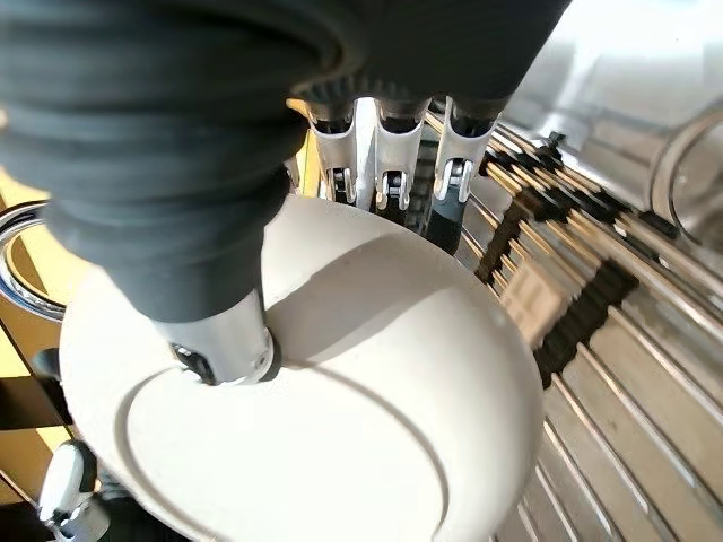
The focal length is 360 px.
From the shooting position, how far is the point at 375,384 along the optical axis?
0.117 meters

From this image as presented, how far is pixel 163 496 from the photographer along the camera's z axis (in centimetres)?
17.9

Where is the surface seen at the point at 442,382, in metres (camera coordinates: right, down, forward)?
(0.032, 0.031, 0.118)

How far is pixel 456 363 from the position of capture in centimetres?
11.7

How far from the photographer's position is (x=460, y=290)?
0.392 feet

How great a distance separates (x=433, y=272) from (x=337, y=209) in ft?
0.125

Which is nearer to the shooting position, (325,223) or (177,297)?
(177,297)

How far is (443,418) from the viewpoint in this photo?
4.79 inches

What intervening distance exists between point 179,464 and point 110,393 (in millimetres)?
47

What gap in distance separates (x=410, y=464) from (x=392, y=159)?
12.8cm

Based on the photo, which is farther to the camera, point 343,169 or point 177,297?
point 343,169

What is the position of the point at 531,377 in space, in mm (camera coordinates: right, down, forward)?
(71, 34, 136)

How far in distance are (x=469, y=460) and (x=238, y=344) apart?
9.6 centimetres

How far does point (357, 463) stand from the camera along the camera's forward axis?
137 millimetres

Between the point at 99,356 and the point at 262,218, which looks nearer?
the point at 262,218

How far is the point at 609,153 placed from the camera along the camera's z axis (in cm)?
36.7

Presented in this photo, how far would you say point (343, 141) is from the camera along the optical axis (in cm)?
16.1
